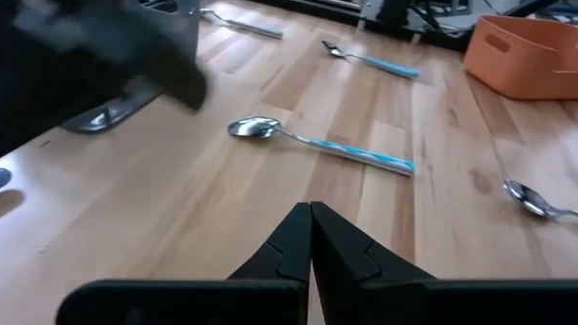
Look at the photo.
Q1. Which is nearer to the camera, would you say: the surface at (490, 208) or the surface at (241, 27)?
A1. The surface at (490, 208).

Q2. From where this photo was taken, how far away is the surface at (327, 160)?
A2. About 0.29 m.

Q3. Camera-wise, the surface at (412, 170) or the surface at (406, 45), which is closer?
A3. The surface at (412, 170).

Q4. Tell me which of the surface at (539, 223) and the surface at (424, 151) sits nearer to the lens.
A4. The surface at (539, 223).

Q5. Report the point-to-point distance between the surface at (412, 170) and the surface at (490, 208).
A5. About 0.07 m.

